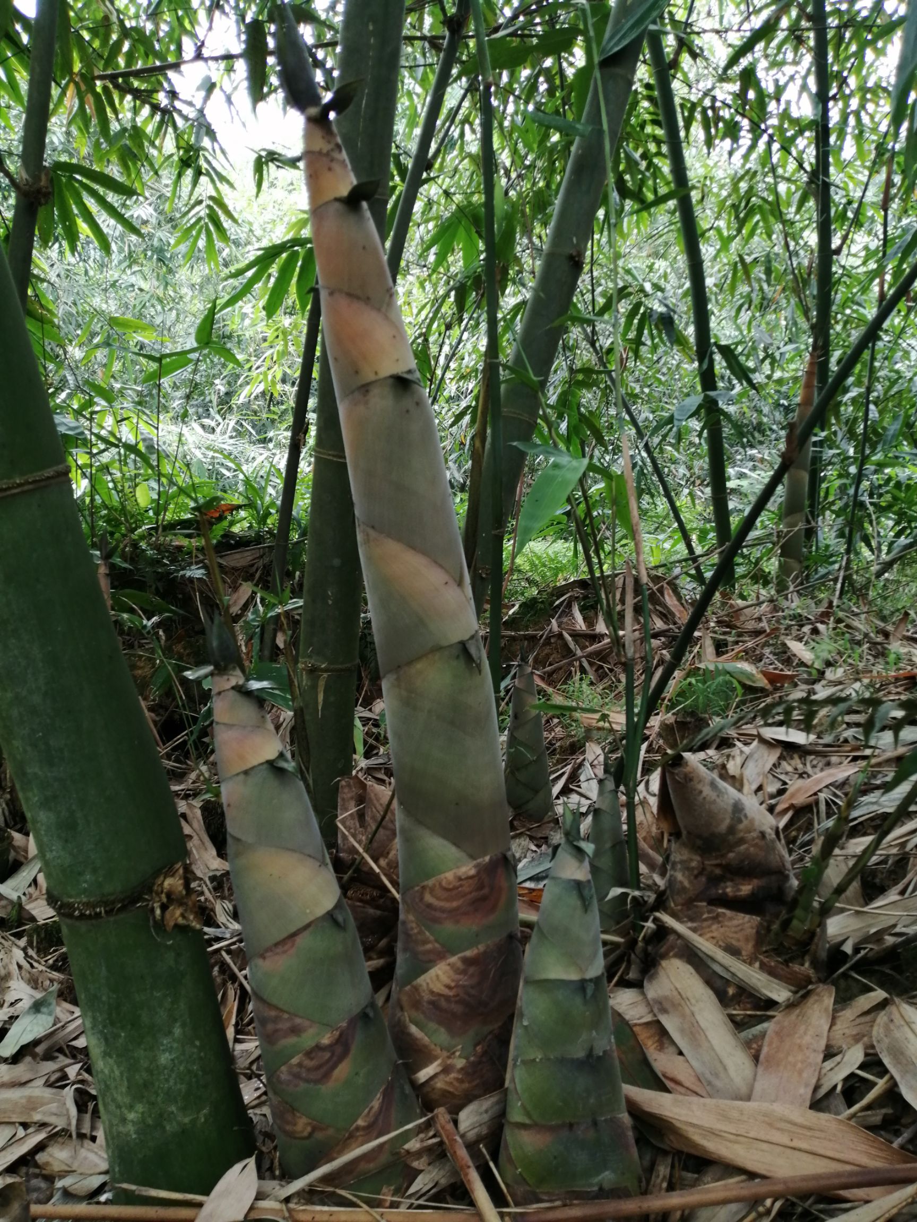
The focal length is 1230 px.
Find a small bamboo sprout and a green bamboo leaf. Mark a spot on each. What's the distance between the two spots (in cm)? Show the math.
Small bamboo sprout: pixel (418, 650), depth ≈ 120.1 cm
Green bamboo leaf: pixel (548, 496), depth ≈ 123.8 cm
Difference across the image ≈ 20.0 cm
Depth difference = 123.8 - 120.1 = 3.7 cm
Straight-line distance = sqrt(difference across the image^2 + depth difference^2) = sqrt(20.0^2 + 3.7^2) = 20.3 cm
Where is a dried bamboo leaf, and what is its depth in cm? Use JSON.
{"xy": [701, 1029], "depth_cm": 133.4}
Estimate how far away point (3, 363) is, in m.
1.119
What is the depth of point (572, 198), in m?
1.673
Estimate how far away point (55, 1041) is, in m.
1.565
